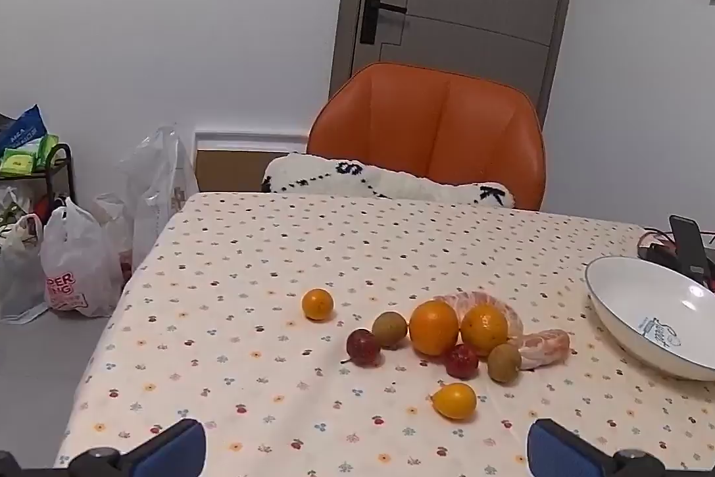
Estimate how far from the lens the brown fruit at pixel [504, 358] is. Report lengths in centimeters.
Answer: about 35.6 centimeters
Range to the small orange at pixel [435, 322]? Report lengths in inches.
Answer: about 14.2 inches
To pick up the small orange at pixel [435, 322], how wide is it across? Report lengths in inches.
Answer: about 1.5 inches
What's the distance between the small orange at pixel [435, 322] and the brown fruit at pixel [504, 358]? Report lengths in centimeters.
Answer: about 5.9 centimeters
